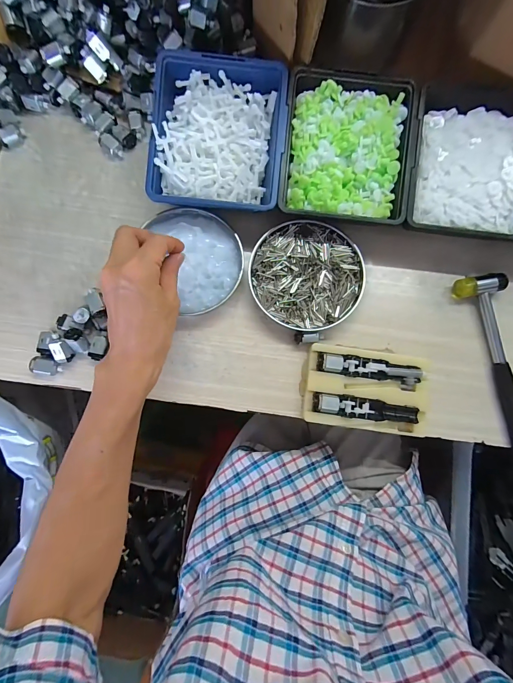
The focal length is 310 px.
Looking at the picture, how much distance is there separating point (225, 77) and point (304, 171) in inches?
5.43

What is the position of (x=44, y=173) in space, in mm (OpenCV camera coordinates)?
(-270, -215, 397)

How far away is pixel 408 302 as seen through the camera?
390 millimetres

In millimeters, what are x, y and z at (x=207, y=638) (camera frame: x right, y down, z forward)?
(-36, 215, 225)

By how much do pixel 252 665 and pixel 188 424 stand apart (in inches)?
39.16

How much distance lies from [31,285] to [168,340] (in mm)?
224

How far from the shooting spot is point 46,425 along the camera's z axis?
43.5 cm

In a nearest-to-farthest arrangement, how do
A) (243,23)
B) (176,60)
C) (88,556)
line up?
1. (88,556)
2. (176,60)
3. (243,23)

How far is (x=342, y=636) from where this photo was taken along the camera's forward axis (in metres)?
0.28

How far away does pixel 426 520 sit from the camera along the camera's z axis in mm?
430

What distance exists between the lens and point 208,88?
35.0cm

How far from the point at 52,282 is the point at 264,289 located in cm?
25.7

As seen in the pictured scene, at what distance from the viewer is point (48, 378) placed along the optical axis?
1.172 ft

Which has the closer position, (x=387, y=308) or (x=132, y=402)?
(x=132, y=402)

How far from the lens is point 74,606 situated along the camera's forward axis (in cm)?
24.2

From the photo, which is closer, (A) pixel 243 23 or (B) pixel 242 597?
(B) pixel 242 597

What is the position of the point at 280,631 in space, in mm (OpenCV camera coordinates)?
(19, 229, 245)

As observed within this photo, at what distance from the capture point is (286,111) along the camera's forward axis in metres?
0.34

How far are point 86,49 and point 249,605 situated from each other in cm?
61.1

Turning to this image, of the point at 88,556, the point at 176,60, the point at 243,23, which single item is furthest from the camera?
the point at 243,23

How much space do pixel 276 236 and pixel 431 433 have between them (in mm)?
292

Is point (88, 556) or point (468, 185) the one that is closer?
point (88, 556)

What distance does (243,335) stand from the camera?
0.38m
